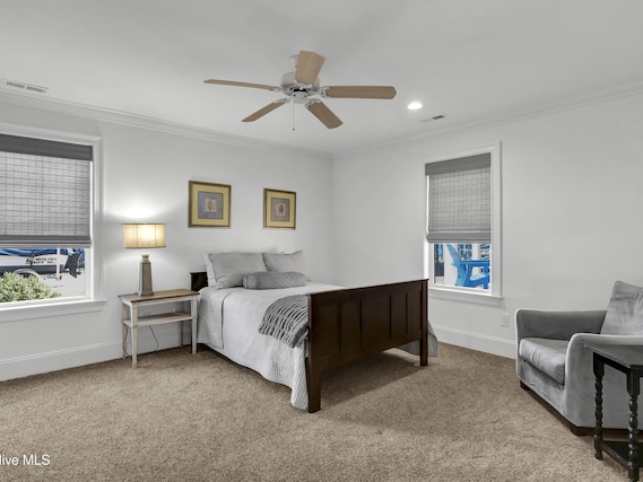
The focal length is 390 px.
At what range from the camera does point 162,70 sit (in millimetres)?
2874

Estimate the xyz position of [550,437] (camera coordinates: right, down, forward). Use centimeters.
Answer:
(140, 121, 246)

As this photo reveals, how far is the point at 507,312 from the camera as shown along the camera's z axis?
4.09 meters

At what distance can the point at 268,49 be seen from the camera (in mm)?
2560

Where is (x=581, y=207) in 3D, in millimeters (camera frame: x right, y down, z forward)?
(2315, -302, 3590)

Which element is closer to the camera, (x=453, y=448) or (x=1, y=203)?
(x=453, y=448)

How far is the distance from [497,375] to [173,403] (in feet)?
8.93

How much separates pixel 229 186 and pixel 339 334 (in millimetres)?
2562

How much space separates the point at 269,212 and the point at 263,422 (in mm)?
3037

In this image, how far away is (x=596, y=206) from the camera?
351cm

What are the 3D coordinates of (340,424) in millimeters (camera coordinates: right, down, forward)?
(124, 1209, 2588)

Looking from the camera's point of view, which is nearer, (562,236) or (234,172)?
(562,236)

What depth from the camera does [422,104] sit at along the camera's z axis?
12.1 feet

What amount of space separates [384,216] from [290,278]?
1.63 metres

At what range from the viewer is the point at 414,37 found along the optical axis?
8.01ft

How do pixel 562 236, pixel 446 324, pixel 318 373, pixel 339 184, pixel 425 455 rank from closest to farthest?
pixel 425 455
pixel 318 373
pixel 562 236
pixel 446 324
pixel 339 184

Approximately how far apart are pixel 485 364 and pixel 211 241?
3.21 meters

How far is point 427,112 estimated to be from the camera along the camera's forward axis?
3.92 metres

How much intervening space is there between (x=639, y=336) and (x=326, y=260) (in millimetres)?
3873

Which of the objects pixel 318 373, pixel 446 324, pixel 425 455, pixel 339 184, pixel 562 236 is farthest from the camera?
pixel 339 184

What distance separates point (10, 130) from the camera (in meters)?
3.31

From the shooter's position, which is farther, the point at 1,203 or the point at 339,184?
the point at 339,184

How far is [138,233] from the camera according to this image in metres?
3.77
